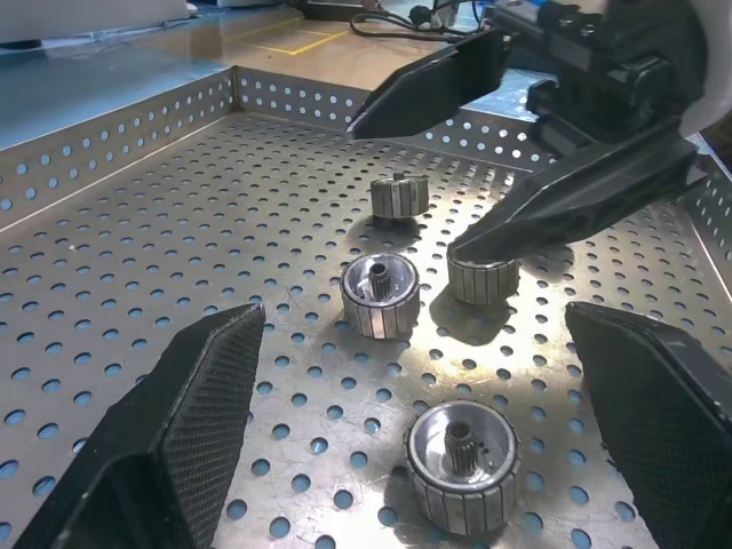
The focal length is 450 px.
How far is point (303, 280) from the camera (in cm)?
22.9
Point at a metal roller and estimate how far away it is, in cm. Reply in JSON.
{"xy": [400, 197], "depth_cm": 26.3}
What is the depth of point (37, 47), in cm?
52.5
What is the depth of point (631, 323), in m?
0.08
